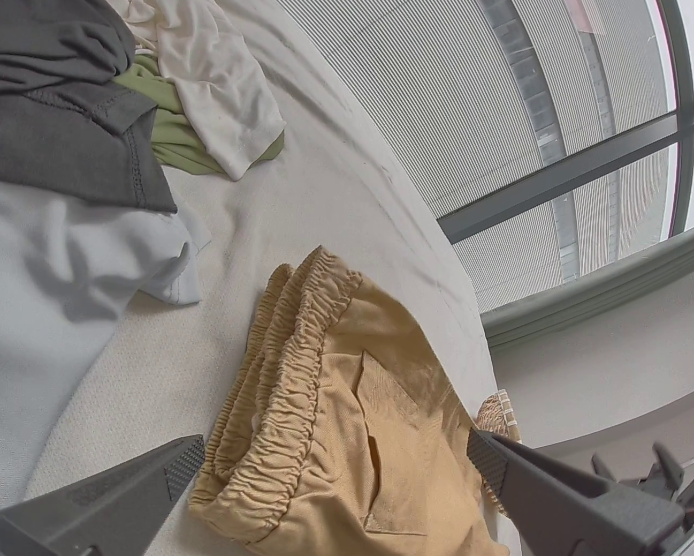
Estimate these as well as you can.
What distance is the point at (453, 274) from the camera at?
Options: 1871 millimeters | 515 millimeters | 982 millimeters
982 millimeters
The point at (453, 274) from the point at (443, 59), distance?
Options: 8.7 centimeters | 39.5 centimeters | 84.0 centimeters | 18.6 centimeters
84.0 centimeters
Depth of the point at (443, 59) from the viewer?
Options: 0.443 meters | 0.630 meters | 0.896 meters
0.896 meters
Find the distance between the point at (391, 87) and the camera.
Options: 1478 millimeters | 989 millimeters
989 millimeters
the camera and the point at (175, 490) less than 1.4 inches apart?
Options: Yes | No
No
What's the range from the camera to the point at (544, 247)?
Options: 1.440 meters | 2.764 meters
1.440 meters
